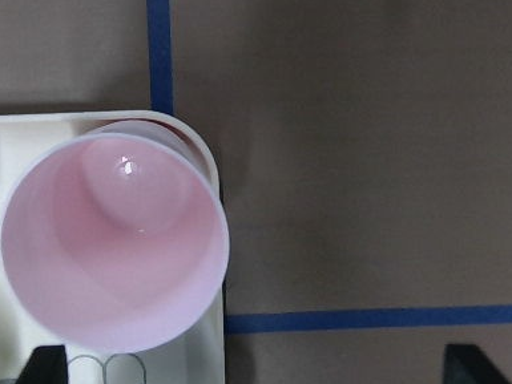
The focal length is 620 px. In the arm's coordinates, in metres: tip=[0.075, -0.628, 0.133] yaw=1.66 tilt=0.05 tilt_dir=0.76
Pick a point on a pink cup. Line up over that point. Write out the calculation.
Pink cup: pixel (113, 235)
Spot straight below the gripper: (232, 213)
Gap right in the picture ≈ -0.056 m
Gap up in the picture ≈ -0.006 m
Picture right, in the arm's axes = (cos(yaw), sin(yaw)) = (cos(1.66), sin(1.66)) = (-0.089, 0.996)
Picture up, in the arm's axes = (-sin(yaw), cos(yaw)) = (-0.996, -0.089)
Move = gap right · picture right + gap up · picture up = -0.056 · (-0.089, 0.996) + (-0.006) · (-0.996, -0.089) = (0.011, -0.055) m
New position = tip + move = (0.075, -0.628) + (0.011, -0.055) = (0.086, -0.683) m
Length of the move = √(0.011² + (-0.055)²) = 0.056 m
Lined up before the move (within 0.02 m)? 0.056 ≥ 0.02, so no
